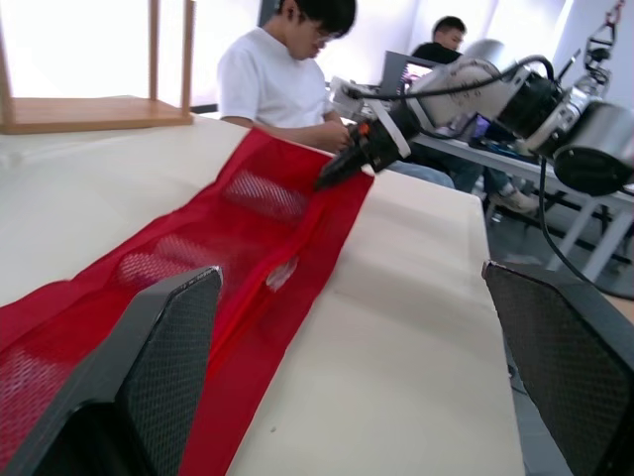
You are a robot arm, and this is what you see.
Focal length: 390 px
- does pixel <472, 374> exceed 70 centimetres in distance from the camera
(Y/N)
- N
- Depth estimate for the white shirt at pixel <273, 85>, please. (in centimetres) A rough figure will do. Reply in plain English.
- The range from the camera to the white shirt at pixel <273, 85> is 101 centimetres.
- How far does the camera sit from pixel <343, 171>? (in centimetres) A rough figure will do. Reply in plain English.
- Measured from the camera, pixel <343, 171> is 41 centimetres away.
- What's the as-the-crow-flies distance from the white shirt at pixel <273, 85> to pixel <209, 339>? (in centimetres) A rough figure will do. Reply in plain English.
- Measured in 3D, the distance from the white shirt at pixel <273, 85> to pixel <209, 339> is 102 centimetres.
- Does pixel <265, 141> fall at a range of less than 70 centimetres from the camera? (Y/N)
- Y
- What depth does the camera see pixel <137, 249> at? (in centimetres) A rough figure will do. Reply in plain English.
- As far as I can tell, pixel <137, 249> is 31 centimetres from the camera.
